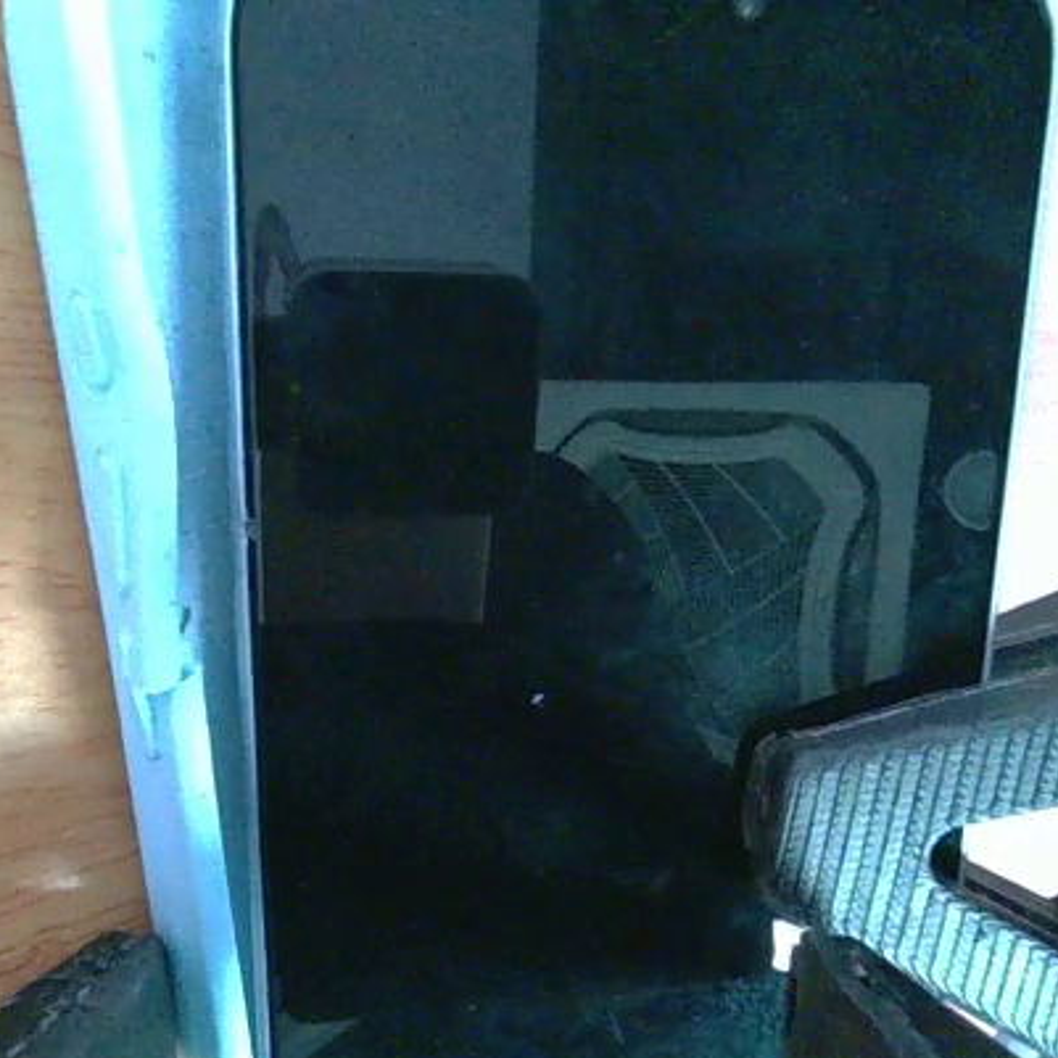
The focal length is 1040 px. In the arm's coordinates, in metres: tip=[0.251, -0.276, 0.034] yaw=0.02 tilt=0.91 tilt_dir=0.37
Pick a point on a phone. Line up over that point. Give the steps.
Phone: pixel (634, 296)
Spot straight below the gripper: (458, 982)
Offset right in the image ≈ 0.009 m
Offset up in the image ≈ 0.062 m
Image right, in the arm's axes = (cos(yaw), sin(yaw)) = (cos(0.02), sin(0.02)) = (1.000, 0.020)
Image up, in the arm's axes = (-sin(yaw), cos(yaw)) = (-0.020, 1.000)
Move = offset right · image right + offset up · image up = 0.009 · (1.000, 0.020) + 0.062 · (-0.020, 1.000) = (0.008, 0.062) m
Goal = tip + move = (0.251, -0.276) + (0.008, 0.062) = (0.259, -0.214) m
Distance to move = √(0.008² + 0.062²) = 0.063 m
Already lined up (within 0.02 m)? 0.063 ≥ 0.02, so no
